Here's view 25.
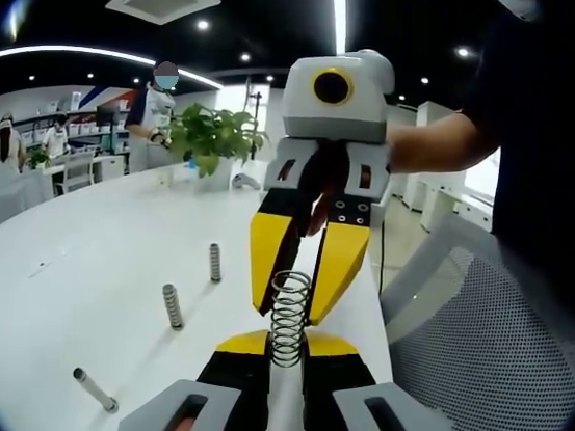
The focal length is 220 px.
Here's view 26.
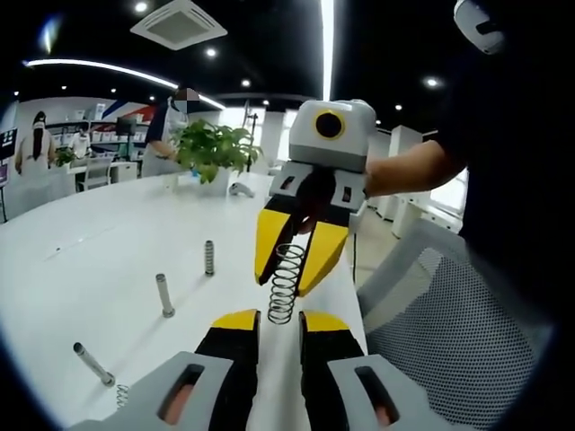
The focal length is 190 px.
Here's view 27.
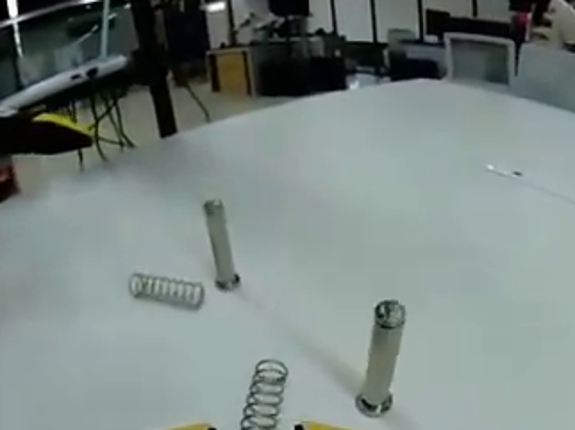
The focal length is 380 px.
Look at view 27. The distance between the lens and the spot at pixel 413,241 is 270 millimetres.
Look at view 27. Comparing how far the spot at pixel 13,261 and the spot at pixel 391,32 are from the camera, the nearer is the spot at pixel 13,261.
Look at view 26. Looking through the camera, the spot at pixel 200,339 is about 163 millimetres away.
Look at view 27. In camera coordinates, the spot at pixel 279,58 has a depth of 4977 millimetres.
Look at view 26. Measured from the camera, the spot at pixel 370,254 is 2428 millimetres away.
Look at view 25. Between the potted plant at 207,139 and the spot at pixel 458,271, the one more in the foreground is the spot at pixel 458,271.
